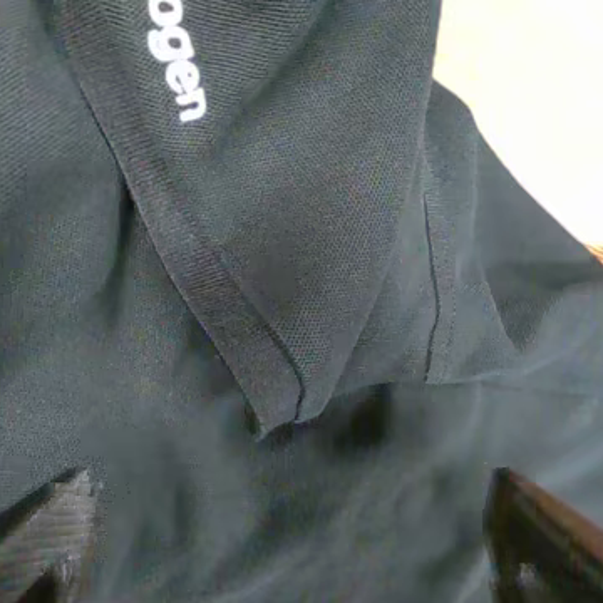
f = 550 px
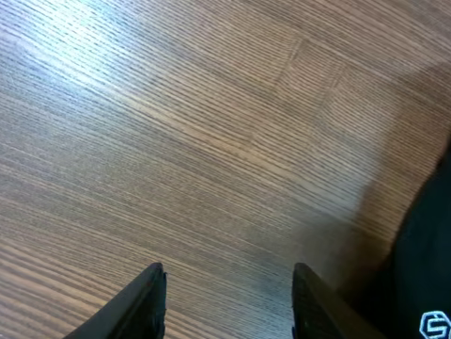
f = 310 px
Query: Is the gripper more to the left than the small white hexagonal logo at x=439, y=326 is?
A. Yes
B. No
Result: A
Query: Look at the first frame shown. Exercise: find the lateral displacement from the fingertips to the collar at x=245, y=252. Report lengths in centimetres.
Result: 1.3 centimetres left.
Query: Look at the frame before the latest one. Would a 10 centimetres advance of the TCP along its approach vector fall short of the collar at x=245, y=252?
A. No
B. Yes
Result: A
